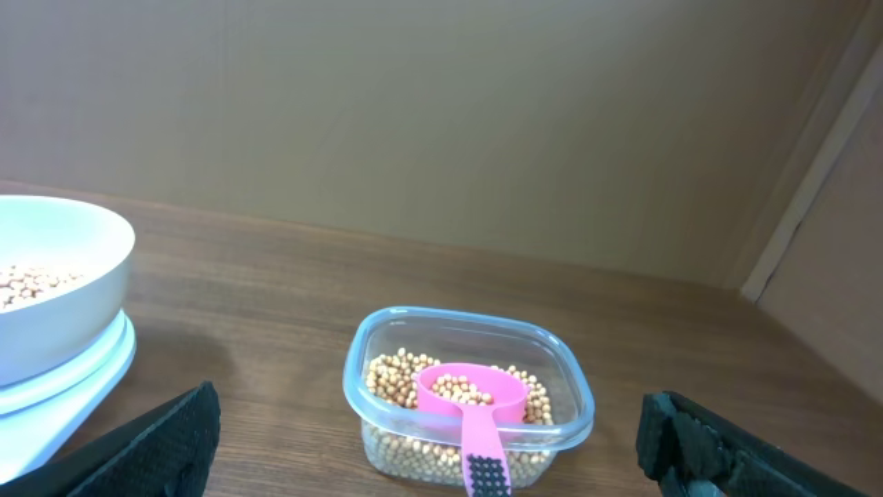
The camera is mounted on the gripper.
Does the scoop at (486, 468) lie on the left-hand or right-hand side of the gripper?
right
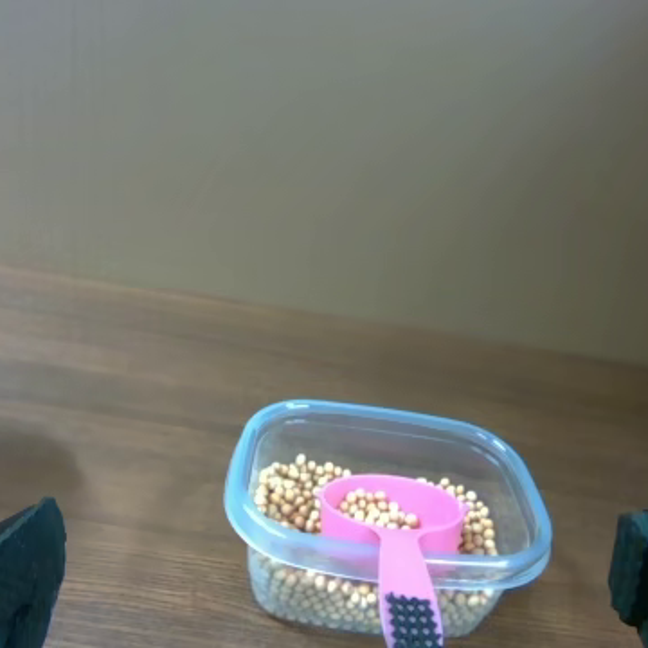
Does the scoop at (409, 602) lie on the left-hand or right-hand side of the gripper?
right
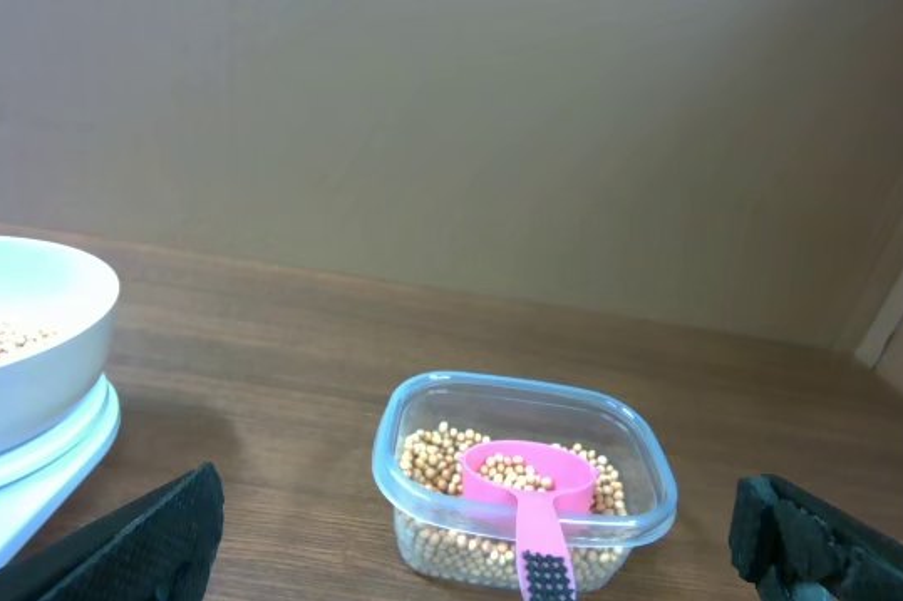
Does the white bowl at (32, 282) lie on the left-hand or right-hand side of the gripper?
left
